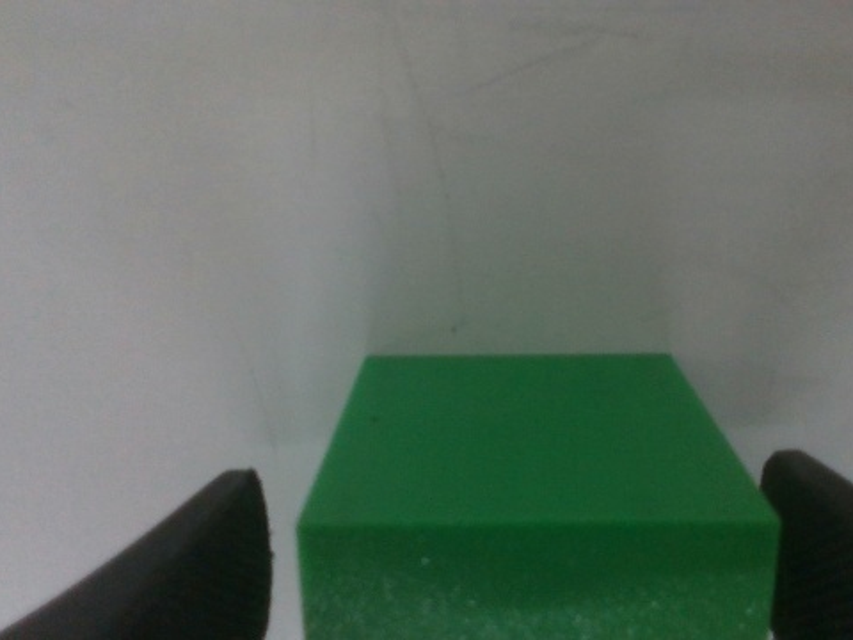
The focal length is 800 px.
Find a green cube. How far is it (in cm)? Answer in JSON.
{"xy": [539, 464], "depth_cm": 9.9}
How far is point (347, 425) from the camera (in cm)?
10.8
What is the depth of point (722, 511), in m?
0.09
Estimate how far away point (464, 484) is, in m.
0.10
